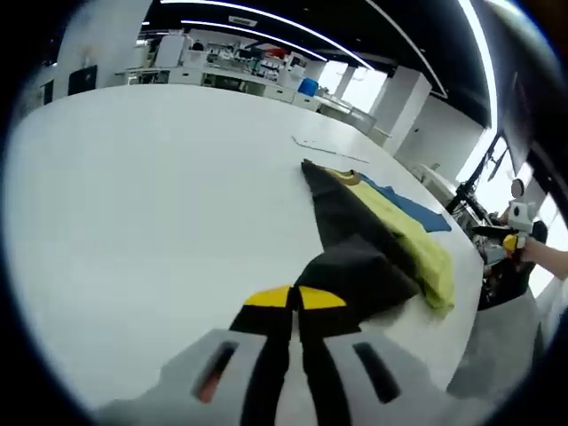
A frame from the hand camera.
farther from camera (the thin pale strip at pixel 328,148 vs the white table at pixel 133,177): thin pale strip
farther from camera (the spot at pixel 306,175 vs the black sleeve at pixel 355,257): spot at pixel 306,175
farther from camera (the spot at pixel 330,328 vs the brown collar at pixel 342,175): brown collar at pixel 342,175
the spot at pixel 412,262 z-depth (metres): 0.199
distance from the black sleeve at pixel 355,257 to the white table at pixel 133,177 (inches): 10.8
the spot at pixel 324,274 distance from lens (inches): 5.4
